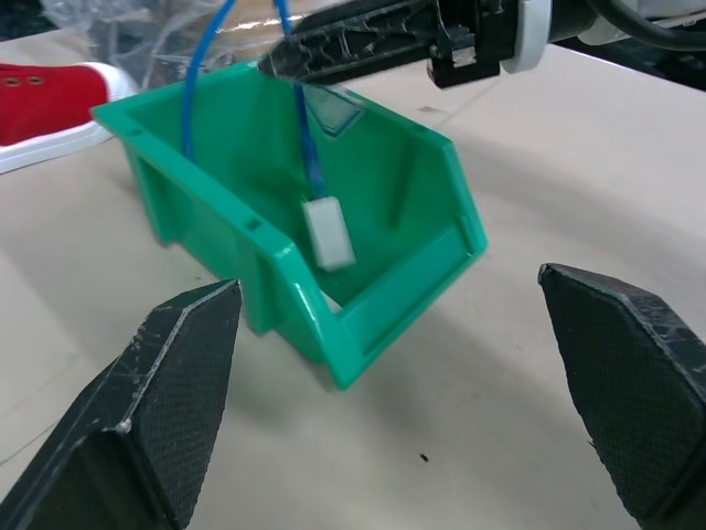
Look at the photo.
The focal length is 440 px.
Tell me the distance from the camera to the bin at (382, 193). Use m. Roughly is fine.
0.25 m.
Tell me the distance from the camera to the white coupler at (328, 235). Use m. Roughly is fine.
0.24 m.
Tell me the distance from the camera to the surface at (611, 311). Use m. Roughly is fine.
0.07 m.
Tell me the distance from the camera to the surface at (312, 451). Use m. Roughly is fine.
0.19 m.
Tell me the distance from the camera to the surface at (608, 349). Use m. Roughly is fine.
0.08 m.
